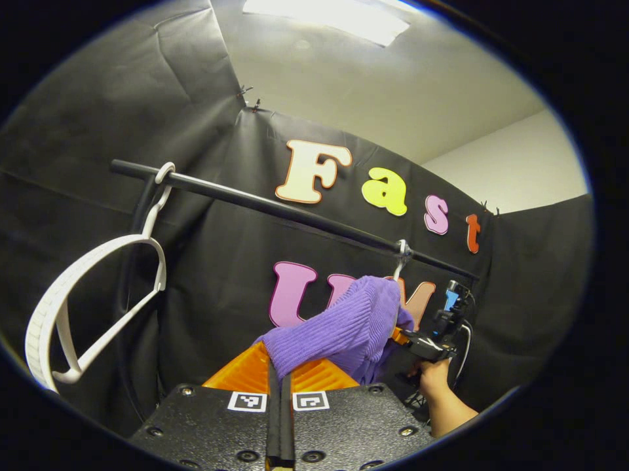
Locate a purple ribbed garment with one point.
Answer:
[349,327]

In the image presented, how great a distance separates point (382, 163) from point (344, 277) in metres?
0.62

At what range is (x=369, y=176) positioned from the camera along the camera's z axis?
0.84m

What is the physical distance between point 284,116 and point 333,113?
4.690ft

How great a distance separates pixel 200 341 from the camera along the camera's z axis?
1.724 ft

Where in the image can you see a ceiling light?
(326,16)

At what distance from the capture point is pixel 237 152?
2.326ft

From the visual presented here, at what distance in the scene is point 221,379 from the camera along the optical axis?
6.9 cm

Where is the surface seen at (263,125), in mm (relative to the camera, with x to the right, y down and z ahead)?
(-203, -558, 789)

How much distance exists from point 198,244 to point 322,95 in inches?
79.99

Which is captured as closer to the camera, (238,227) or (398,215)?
(238,227)

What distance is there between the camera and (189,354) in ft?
1.65

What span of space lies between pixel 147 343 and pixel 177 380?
222 millimetres

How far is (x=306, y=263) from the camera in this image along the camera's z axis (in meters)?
0.69

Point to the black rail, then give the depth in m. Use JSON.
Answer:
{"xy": [280, 209], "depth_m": 0.233}

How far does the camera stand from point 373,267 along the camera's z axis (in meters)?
0.73

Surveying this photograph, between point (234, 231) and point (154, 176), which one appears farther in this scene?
point (234, 231)

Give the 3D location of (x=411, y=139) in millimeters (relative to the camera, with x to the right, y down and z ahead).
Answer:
(1186, -1261, 2042)

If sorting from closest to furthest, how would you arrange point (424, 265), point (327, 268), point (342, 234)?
point (342, 234), point (327, 268), point (424, 265)

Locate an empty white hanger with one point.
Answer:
[97,307]

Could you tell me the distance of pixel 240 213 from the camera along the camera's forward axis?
2.145 feet
